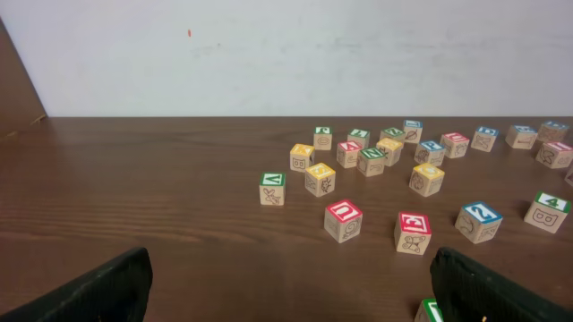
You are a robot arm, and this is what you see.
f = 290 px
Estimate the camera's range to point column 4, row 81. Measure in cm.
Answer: 54.5 centimetres.
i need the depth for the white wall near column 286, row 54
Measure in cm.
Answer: 55.9 centimetres.
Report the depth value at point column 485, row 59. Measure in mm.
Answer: 556 millimetres.
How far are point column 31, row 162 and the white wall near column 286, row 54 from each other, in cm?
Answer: 47.5 centimetres.
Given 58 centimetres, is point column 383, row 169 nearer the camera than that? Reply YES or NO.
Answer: YES.
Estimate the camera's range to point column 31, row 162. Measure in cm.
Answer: 47.2 centimetres.
